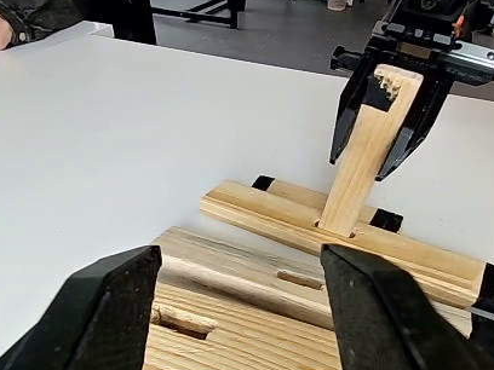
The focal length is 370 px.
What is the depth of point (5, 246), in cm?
29.4
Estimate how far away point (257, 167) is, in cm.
37.6
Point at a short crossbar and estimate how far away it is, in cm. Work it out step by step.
Location: (358, 159)
Opposite edges: (332, 232), (401, 70)
Size in pixels = sqrt((401 - 332)**2 + (232 - 70)**2) = 176 px
Physical size ~ 11.7 cm
Distance = focal length * physical size / size in pixels = 370 * 11.7 / 176 = 24.6 cm
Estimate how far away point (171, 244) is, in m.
0.25
